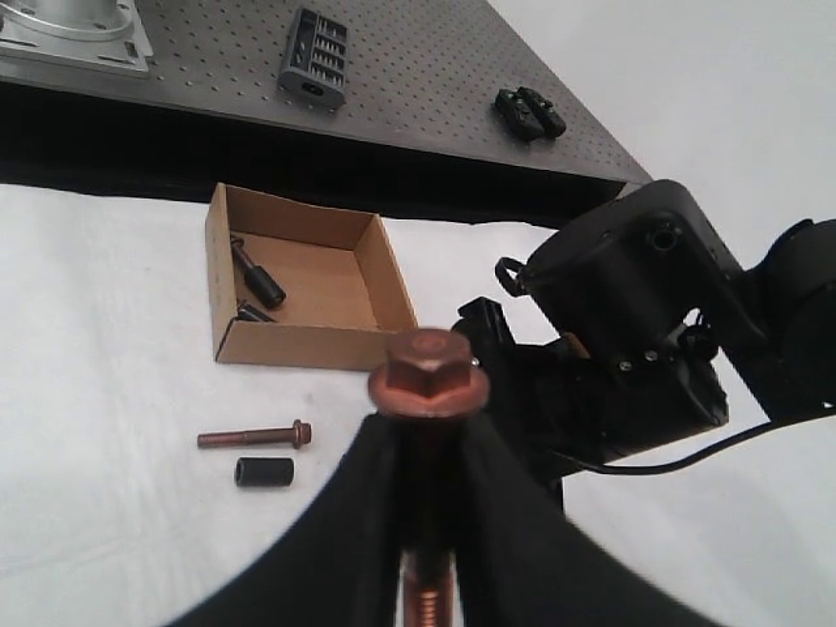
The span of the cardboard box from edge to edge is sixteen centimetres.
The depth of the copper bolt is ten centimetres.
